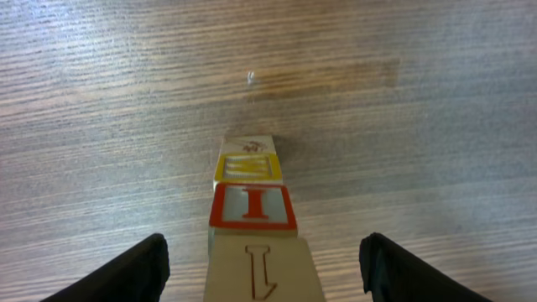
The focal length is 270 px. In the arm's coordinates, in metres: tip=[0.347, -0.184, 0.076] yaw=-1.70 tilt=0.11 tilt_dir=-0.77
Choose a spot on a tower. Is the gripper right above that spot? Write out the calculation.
Tower: pixel (251, 206)
Going straight down, the gripper lands at: (260, 154)
Offset right in the image ≈ -0.005 m
Offset up in the image ≈ 0.013 m (as if seen from straight overhead; perspective puts the point's pixel below the landing spot)
Image right, in the arm's axes = (cos(yaw), sin(yaw)) = (cos(-1.70), sin(-1.70)) = (-0.129, -0.992)
Image up, in the arm's axes = (-sin(yaw), cos(yaw)) = (0.992, -0.129)
Move = offset right · image right + offset up · image up = -0.005 · (-0.129, -0.992) + 0.013 · (0.992, -0.129) = (0.014, 0.003) m
Goal = tip + move = (0.347, -0.184) + (0.014, 0.003) = (0.361, -0.181) m
Length of the move = √(0.014² + 0.003²) = 0.014 m
Lined up (within 0.02 m)? 0.014 < 0.02, so yes
